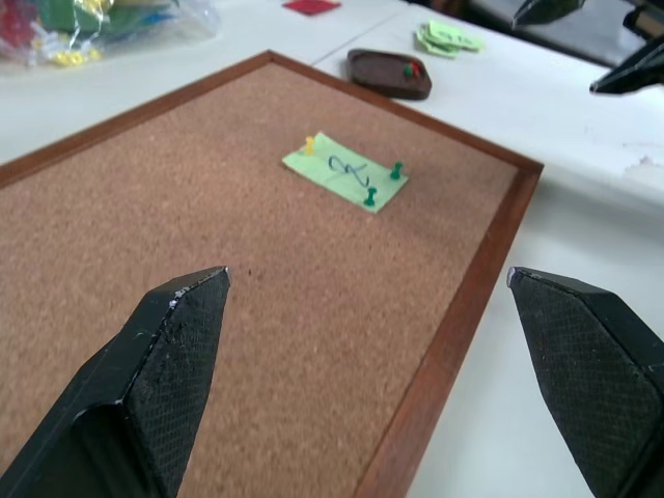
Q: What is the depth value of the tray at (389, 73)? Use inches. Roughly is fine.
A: roughly 17 in
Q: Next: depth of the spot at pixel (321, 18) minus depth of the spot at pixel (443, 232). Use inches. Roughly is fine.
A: roughly 11 in
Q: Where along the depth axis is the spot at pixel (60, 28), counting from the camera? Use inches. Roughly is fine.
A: roughly 14 in
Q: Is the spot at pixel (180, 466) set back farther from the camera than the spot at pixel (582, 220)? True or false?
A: false
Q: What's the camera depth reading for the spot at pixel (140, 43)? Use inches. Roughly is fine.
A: roughly 16 in
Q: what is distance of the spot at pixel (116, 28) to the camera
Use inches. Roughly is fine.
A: roughly 15 in
